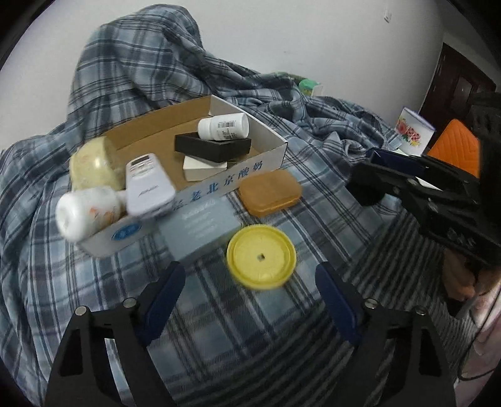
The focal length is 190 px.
- If the lens is focused on the white bottle at (89,209), should I tell the photographer to turn the focus nearer or farther to sharpen the yellow round lid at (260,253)?
- farther
- If the white bottle at (89,209) were exchanged with the yellow round lid, would the white bottle at (89,209) have to travel leftward in the camera's view?
- no
- If depth is the z coordinate along the optical axis, pointing away from the lens, is the depth of the white bottle at (89,209) higher than that of the yellow round lid?
- no
- To decrease the gap between the white bottle at (89,209) and the yellow round lid by moving only the white bottle at (89,209), do I sweep it right or left in the image?
- right
- Is the shallow cardboard box at (152,132)'s pixel x-coordinate greater than half the image width?
- no
